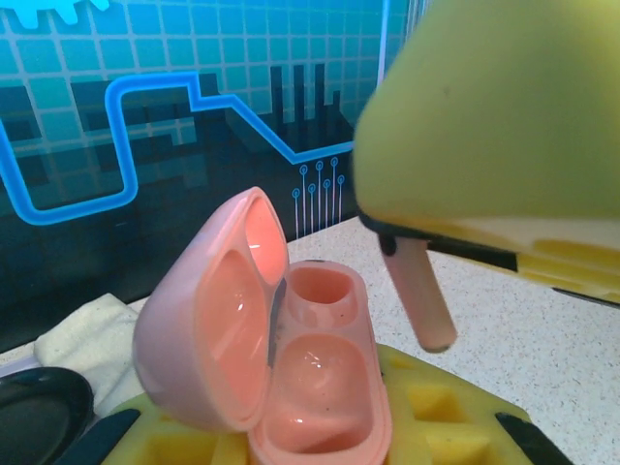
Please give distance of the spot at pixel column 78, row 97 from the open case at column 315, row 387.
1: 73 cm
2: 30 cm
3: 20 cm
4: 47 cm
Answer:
4
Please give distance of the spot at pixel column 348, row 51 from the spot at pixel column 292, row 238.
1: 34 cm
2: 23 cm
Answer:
1
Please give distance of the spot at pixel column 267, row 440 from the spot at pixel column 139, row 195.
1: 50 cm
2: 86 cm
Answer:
1
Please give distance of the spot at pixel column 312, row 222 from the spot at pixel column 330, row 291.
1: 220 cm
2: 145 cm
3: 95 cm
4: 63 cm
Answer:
4
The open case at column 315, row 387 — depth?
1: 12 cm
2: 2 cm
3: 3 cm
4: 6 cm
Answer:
4
